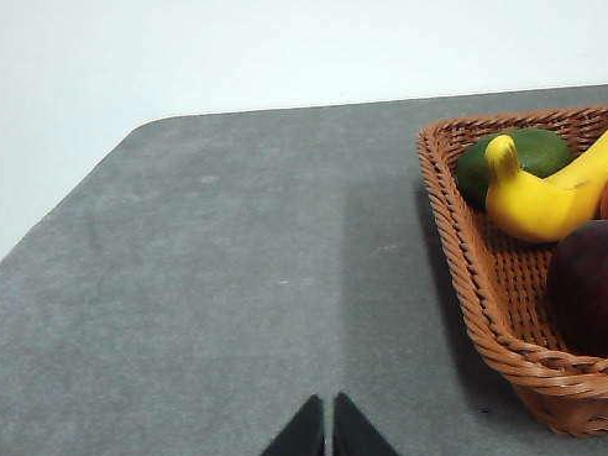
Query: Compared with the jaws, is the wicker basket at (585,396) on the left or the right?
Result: right
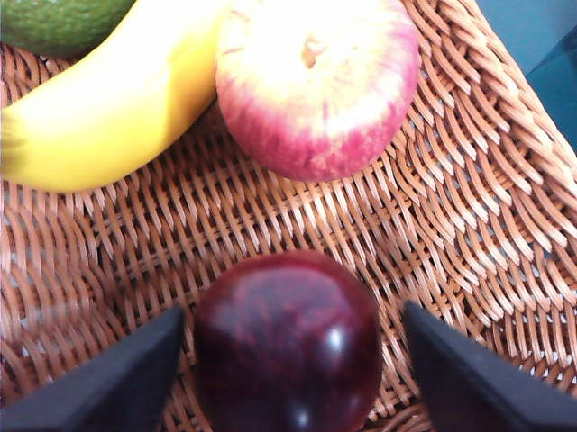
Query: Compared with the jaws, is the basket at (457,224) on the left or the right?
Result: right
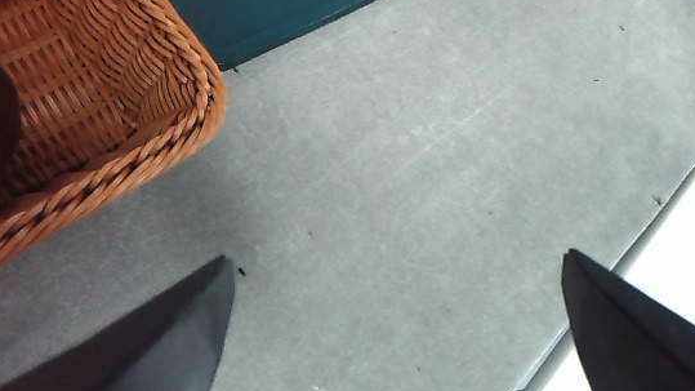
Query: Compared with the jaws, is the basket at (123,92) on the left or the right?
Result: left
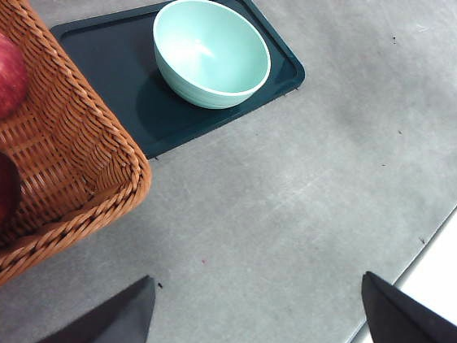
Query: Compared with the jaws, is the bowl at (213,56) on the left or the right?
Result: left
